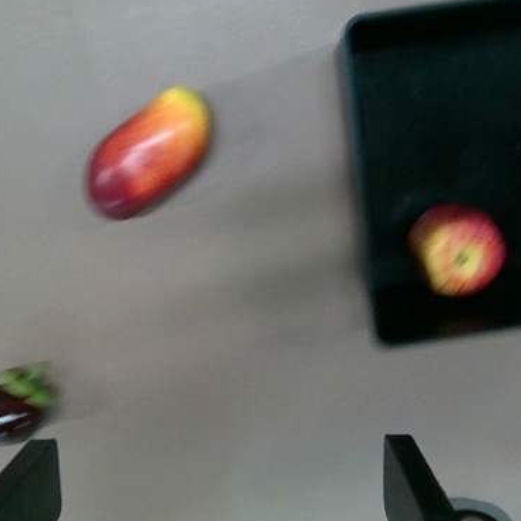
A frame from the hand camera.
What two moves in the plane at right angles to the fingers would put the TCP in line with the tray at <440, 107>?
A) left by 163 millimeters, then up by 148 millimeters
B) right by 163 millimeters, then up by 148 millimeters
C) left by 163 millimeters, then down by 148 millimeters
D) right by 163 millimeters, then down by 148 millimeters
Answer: B)
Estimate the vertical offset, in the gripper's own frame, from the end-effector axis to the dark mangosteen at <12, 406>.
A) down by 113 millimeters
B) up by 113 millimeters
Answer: A)
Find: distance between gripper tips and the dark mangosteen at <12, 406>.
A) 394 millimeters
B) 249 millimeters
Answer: A)
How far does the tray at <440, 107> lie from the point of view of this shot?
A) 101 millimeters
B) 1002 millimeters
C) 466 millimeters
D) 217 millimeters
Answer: C)
